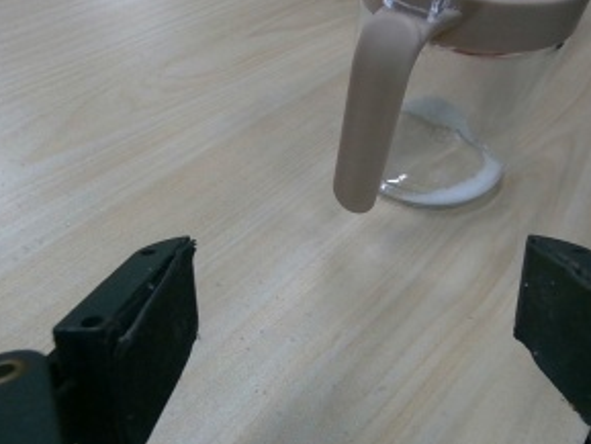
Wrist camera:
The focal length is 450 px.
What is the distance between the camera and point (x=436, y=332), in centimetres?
The depth is 16 centimetres.
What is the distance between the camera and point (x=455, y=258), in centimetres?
The depth is 18 centimetres.
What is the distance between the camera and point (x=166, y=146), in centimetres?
The depth is 22 centimetres.
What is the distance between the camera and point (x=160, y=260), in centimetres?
The depth is 8 centimetres.
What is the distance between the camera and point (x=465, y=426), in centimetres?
The depth is 14 centimetres.
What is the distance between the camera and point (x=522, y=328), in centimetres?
The depth is 9 centimetres.
